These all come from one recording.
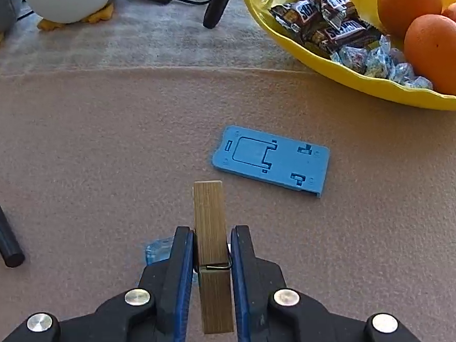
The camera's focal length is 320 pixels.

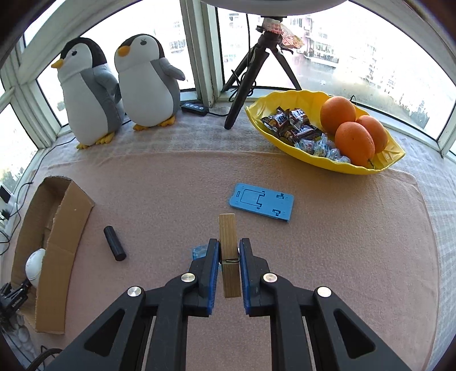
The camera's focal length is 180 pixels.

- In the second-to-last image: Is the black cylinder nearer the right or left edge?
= left
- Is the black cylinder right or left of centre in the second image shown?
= left
